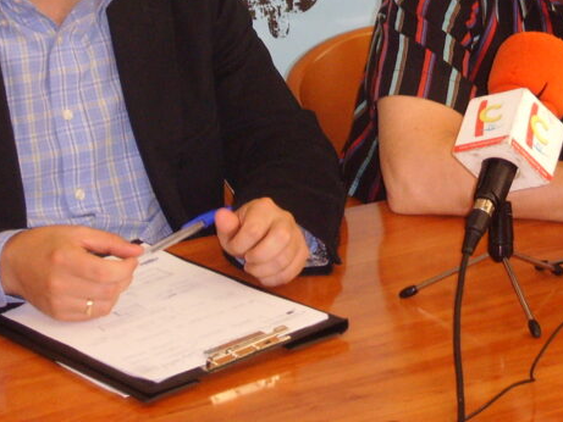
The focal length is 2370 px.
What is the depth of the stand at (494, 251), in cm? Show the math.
Edge pixels: (399, 297), (509, 202)
Actual size ≈ 14.2 cm
Size in the image = √((509 - 399)² + (297 - 202)²) = 145 px
Depth = focal length × actual size / size in the image = 2370 × 14.2 / 145 = 232.1 cm
